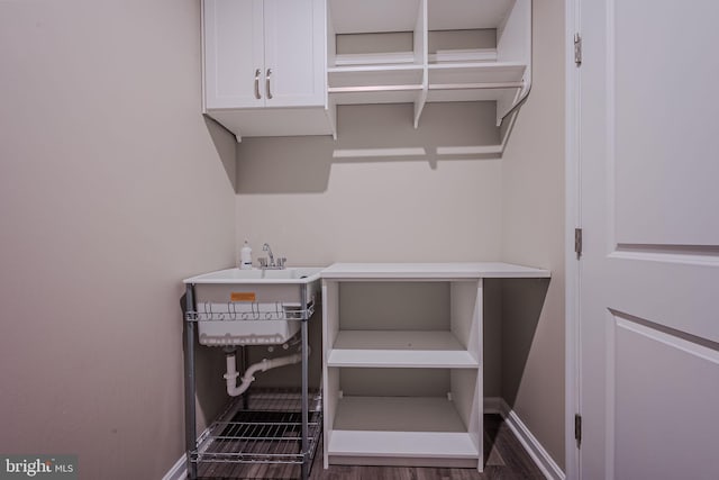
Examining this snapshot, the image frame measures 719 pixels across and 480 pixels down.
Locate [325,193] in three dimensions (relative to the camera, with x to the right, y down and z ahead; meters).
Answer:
(-0.22, -0.30, 1.90)

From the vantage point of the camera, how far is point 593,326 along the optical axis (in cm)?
104

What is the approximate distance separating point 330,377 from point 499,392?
1151 mm

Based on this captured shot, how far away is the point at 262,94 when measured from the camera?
4.84ft

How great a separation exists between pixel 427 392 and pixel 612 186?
151cm

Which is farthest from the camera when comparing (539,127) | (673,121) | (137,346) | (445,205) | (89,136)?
(445,205)

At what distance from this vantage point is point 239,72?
1481 millimetres

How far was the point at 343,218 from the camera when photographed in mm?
1897

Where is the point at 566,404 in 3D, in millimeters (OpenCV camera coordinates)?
(814, 645, 1157)

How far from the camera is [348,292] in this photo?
1.90 metres

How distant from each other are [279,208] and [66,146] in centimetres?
112

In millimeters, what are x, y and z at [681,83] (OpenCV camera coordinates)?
(793, -385, 726)

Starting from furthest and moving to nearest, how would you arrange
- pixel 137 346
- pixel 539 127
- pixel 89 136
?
pixel 539 127 → pixel 137 346 → pixel 89 136

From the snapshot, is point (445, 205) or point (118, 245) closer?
point (118, 245)

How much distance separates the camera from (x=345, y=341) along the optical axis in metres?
1.65

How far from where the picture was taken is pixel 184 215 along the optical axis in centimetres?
136

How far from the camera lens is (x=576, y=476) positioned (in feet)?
3.69

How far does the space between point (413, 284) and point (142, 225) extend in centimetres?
144

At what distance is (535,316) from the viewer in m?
1.43

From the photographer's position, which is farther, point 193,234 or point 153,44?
point 193,234

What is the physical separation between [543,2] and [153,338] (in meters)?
2.22

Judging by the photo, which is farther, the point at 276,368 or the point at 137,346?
the point at 276,368

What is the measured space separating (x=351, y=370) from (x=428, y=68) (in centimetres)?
180
